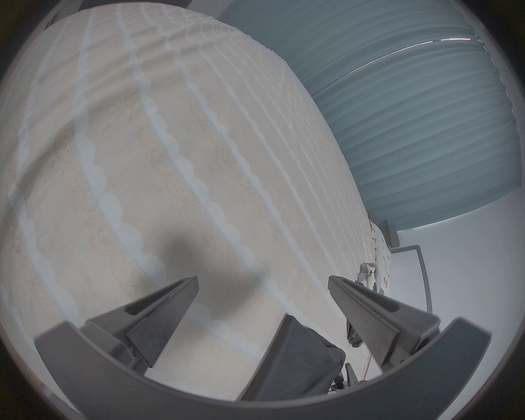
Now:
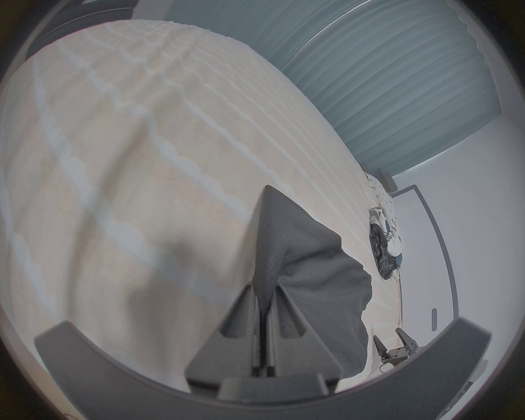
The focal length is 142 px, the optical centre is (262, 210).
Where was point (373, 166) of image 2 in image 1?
[381, 216]
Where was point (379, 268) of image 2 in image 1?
[349, 335]
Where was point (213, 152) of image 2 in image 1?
[136, 164]
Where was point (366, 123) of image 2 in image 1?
[384, 171]
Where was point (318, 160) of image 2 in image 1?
[308, 200]
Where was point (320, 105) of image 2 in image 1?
[342, 141]
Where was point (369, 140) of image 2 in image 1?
[383, 188]
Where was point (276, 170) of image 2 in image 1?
[223, 203]
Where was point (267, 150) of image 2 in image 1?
[224, 174]
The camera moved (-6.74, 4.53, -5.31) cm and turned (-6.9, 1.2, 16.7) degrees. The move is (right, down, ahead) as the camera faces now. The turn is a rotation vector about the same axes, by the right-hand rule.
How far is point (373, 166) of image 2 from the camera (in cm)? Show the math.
Same point in image 1: (381, 216)
Lens distortion: too large to triangulate
Estimated depth ≈ 137.6 cm
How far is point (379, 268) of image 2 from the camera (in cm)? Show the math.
Same point in image 1: (349, 335)
Lens distortion: too large to triangulate
Estimated depth ≈ 40.9 cm
